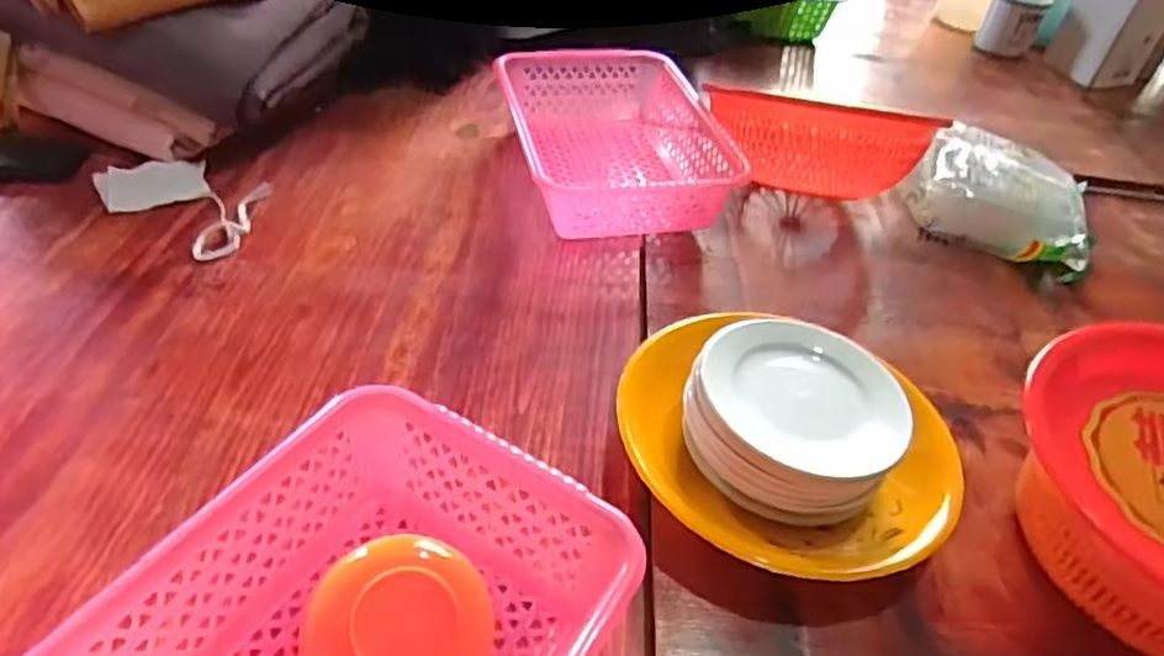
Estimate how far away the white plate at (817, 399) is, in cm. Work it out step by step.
Edge pixels: (703, 346), (908, 447)
True size ≈ 16.1 cm
Apparent size = √((908 − 703)² + (447 − 346)²) = 229 px
Focal length ≈ 760 px
Distance = focal length × true size ÷ apparent size = 760 × 16.1 ÷ 229 = 53.4 cm
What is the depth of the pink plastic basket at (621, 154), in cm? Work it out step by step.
Edge pixels: (525, 159), (746, 161)
True size ≈ 24.4 cm
Apparent size = √((746 − 525)² + (161 − 159)²) = 221 px
Distance = focal length × true size ÷ apparent size = 760 × 24.4 ÷ 221 = 83.9 cm
